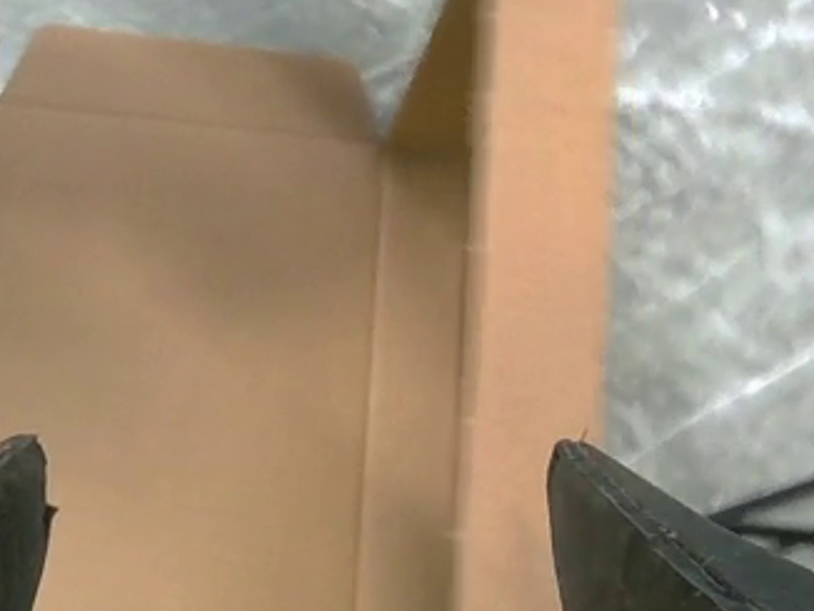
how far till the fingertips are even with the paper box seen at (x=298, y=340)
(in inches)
4.9
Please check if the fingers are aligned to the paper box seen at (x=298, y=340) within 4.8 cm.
no
